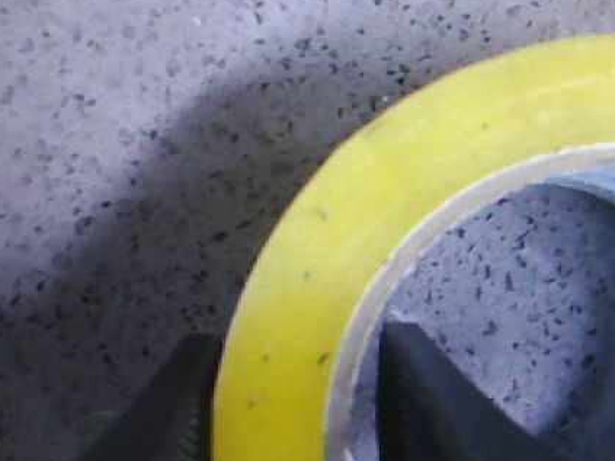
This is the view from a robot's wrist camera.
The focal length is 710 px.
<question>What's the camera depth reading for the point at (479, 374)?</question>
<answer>0.144 metres.</answer>
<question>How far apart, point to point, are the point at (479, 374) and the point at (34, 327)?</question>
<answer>0.088 metres.</answer>
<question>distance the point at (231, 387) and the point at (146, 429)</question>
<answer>0.016 metres.</answer>
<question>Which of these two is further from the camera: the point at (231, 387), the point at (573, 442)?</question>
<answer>The point at (573, 442).</answer>
